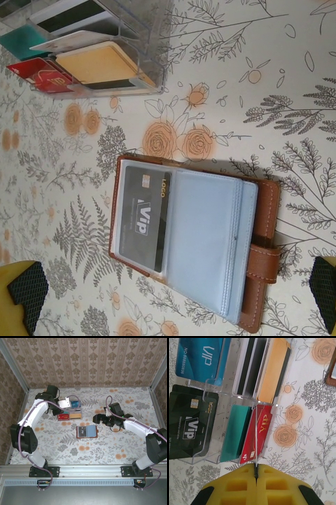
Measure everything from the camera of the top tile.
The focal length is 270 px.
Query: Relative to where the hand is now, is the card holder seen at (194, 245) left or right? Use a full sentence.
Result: Measured against the claw, the card holder seen at (194, 245) lies right.
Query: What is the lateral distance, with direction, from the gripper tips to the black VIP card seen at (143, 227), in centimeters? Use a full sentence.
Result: With respect to the gripper tips, the lateral displacement of the black VIP card seen at (143, 227) is 2.8 centimeters to the left.
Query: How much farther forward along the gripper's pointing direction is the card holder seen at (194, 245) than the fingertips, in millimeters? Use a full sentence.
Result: To be level with the card holder seen at (194, 245), the gripper must still advance 90 millimeters.
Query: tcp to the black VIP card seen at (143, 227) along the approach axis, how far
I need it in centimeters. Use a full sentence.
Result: Depth-wise, along the approach, the black VIP card seen at (143, 227) lies in front of the fingers by 12.7 centimeters.
